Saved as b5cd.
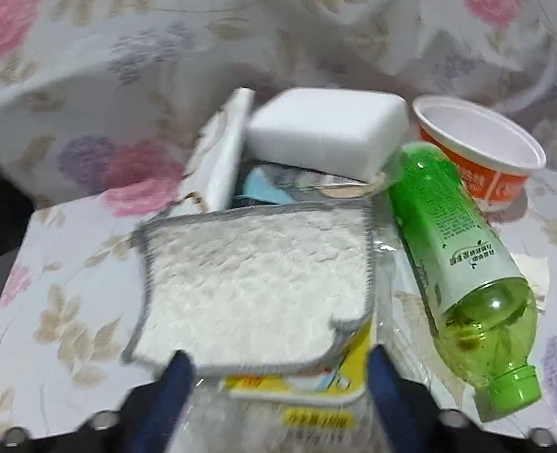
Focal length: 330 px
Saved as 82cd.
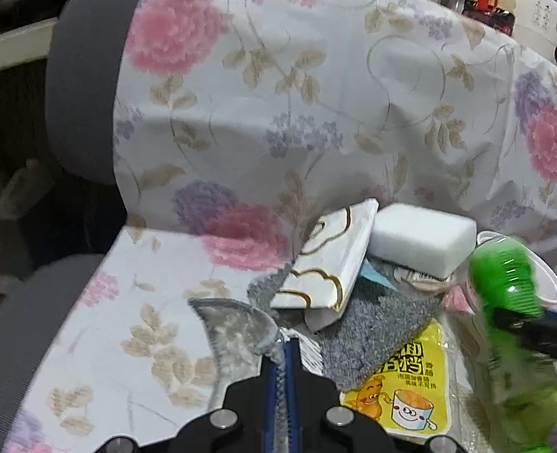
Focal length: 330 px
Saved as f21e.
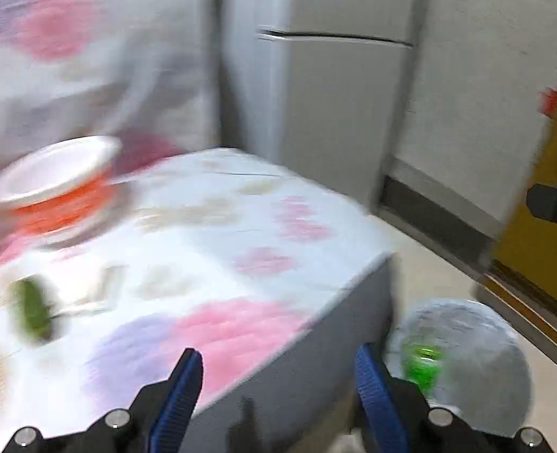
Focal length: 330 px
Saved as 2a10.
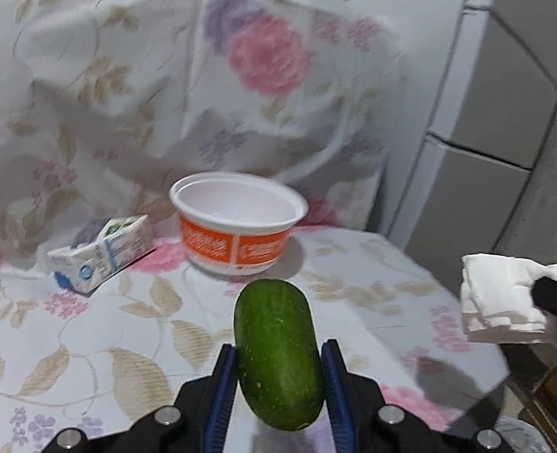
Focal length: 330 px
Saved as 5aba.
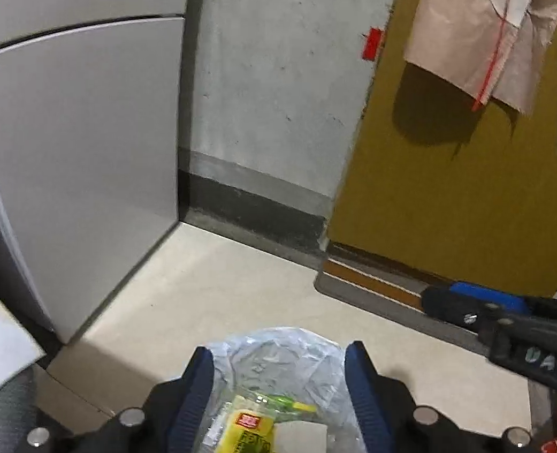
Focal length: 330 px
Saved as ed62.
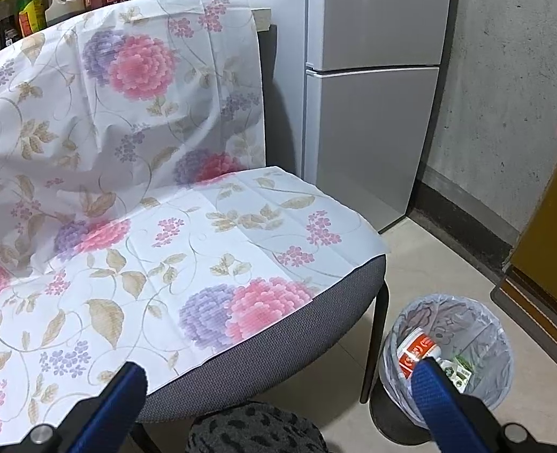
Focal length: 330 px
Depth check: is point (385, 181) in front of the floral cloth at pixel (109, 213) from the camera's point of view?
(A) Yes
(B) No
B
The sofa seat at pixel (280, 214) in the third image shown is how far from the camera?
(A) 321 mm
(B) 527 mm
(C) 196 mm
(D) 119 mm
A
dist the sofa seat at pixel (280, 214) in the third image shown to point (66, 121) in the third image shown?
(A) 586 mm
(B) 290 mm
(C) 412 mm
B
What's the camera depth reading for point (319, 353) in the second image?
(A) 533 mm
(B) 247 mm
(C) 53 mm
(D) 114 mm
B
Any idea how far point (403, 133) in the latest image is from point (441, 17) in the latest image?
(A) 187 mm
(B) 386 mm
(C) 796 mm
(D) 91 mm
B
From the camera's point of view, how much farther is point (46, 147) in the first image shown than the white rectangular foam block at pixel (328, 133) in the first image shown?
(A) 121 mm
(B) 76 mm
B
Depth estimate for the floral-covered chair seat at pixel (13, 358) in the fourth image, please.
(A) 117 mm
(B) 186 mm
B
